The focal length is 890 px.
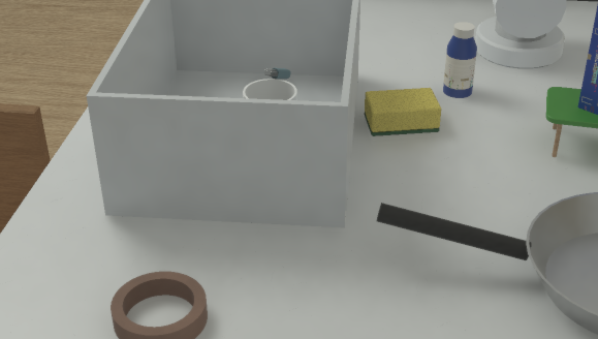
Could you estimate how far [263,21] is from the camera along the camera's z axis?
137.8 centimetres

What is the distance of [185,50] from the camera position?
141.8cm

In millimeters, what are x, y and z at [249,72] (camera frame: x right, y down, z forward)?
(-79, -154, 1430)

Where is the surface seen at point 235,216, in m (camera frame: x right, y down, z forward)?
(-0.078, 0.058, 1.099)

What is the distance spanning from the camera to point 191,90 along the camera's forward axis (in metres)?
1.382

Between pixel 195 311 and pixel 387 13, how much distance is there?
85.8 cm

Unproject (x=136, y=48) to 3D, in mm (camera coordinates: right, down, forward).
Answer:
(-217, -162, 1196)

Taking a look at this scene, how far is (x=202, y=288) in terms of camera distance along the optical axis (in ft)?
3.161

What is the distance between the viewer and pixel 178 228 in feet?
3.585

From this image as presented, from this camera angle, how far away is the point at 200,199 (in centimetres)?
109.0

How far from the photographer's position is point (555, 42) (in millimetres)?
1439

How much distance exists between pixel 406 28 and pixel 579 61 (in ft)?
0.986

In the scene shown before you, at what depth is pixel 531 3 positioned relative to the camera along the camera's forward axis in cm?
138.8

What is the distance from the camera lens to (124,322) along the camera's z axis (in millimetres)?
920
